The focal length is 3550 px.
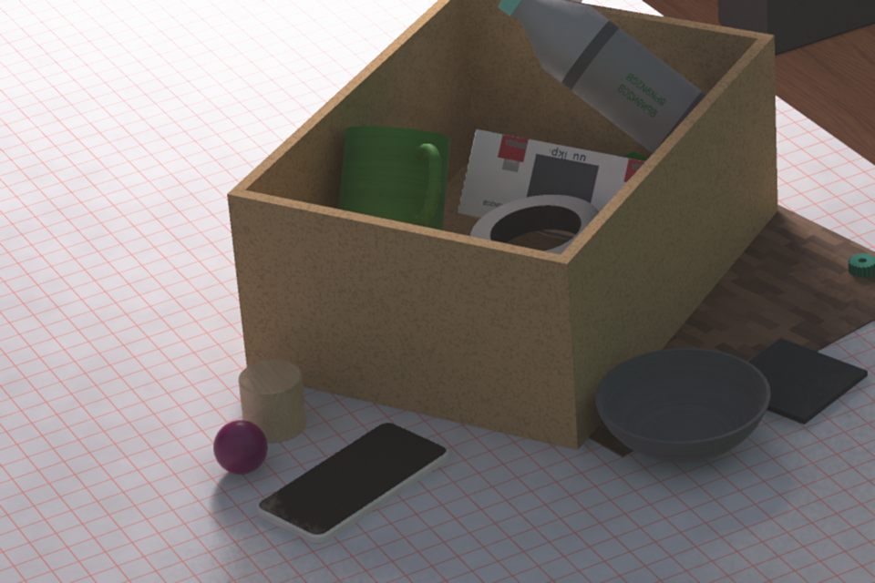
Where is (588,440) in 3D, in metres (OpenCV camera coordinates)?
(0.119, 0.117, 2.793)

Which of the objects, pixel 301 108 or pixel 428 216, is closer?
pixel 428 216

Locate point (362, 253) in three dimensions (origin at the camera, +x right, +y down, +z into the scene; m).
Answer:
(-0.059, -0.030, 2.783)

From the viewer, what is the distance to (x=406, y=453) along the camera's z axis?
2780 mm

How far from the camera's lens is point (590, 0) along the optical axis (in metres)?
3.45

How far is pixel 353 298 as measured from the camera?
2.81 m

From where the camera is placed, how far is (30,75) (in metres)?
3.39

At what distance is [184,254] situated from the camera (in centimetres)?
308.3

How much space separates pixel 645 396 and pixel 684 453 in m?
0.11

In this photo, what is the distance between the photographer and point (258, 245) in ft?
9.29

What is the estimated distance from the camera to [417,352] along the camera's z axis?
2.81m

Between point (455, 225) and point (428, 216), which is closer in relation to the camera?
point (428, 216)

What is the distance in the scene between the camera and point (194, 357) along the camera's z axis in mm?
2938

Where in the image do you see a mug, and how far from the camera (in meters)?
(396,174), 2.894 meters

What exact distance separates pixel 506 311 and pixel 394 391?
0.477 feet

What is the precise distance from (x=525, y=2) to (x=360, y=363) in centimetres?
35.0

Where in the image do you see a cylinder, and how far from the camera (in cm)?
[273, 399], 279.8 cm

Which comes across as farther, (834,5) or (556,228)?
(834,5)

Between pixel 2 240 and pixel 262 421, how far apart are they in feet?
1.40
